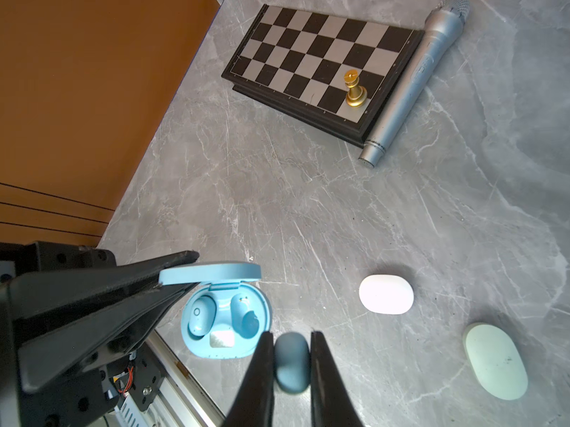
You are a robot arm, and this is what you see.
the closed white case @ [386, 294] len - 5.9 centimeters.
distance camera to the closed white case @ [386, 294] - 27.6 centimeters.
